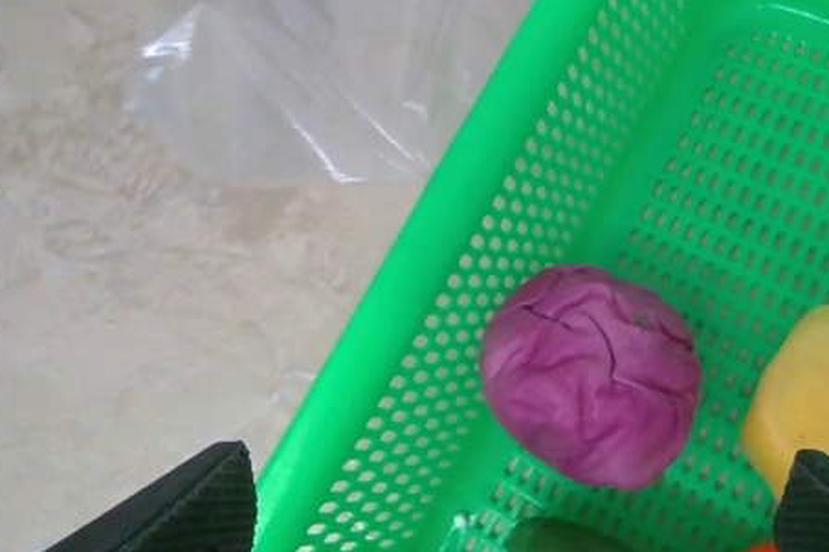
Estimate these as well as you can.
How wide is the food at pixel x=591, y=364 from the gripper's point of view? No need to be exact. about 74 millimeters
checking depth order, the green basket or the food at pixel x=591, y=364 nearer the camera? the food
